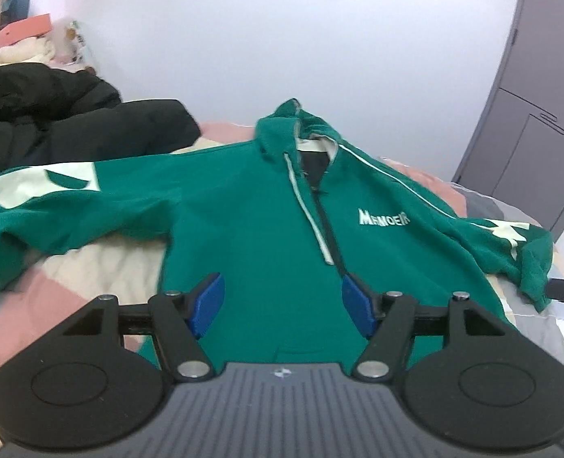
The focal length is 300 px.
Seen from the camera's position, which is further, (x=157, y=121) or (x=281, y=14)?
(x=281, y=14)

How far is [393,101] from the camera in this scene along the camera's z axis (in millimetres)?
1557

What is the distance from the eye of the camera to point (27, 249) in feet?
0.991

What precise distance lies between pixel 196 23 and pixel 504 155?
1875 millimetres

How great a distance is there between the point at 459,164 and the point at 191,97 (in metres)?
1.774

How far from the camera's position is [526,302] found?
0.458 m

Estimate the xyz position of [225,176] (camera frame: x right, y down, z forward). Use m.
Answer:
(-0.103, -0.095, 0.541)

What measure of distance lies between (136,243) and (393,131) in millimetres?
1658

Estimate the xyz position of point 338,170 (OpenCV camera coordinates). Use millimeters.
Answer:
(119, -122, 625)

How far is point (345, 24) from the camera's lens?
130.3 cm

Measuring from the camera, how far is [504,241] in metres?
0.526

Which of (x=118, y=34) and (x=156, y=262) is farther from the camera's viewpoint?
(x=118, y=34)

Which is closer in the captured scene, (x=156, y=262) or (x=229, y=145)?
(x=156, y=262)

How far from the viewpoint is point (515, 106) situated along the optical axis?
1.264m

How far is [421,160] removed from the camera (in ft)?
5.869

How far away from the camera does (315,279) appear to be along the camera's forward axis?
42.6 centimetres

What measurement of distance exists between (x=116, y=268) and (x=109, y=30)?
1.671m

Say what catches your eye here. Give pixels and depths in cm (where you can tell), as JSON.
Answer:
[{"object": "green jacket", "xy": [252, 230], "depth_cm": 47.4}, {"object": "bed", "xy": [94, 273], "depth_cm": 32.0}, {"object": "grey door", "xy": [545, 115]}]
